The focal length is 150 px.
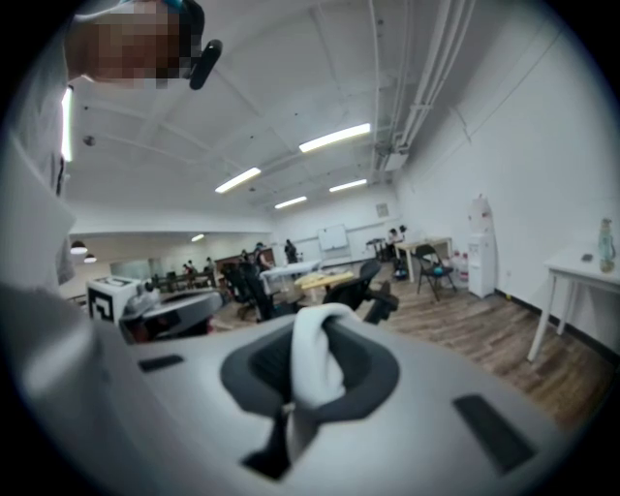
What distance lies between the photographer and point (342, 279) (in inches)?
64.54

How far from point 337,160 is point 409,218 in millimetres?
3177

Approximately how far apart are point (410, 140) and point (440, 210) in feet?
5.269

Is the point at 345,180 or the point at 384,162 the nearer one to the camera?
the point at 384,162

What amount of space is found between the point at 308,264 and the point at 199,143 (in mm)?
3642

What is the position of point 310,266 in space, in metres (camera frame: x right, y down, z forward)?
(-0.080, 0.479, 2.992)

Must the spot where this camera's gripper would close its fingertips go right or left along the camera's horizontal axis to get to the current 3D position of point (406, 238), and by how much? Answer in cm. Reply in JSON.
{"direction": "right", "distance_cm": 197.8}

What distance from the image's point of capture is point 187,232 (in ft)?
10.478

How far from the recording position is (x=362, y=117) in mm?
2501

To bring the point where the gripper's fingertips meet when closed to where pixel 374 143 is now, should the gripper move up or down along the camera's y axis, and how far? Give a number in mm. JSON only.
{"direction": "up", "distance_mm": 2226}

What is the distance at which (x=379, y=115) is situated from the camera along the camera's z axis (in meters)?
2.379

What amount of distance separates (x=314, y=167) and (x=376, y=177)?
2.642 metres

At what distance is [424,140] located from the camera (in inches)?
89.47

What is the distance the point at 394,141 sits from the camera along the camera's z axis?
2.659 metres

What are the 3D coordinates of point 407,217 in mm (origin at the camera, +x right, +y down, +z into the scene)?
(3403, -964, 4779)

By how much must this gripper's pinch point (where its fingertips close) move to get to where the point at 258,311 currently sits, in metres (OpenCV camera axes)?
(-0.647, 0.735, 1.440)

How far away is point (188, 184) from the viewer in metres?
3.246

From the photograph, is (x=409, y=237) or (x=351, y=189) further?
(x=351, y=189)

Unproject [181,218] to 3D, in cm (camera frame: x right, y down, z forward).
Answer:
(-349.6, -66.8, 303.2)

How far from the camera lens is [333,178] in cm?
519.8

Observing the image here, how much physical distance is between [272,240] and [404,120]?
249.05 inches

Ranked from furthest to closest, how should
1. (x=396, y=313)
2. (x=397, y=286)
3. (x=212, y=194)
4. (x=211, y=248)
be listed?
(x=211, y=248), (x=212, y=194), (x=397, y=286), (x=396, y=313)

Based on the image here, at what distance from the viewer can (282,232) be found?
704.5 cm

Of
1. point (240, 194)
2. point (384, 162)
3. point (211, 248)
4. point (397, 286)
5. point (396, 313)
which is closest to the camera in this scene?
point (396, 313)

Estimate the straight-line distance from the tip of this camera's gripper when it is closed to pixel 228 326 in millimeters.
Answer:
3079

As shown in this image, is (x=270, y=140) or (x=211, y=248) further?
(x=211, y=248)

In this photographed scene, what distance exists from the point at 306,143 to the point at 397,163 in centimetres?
273.4
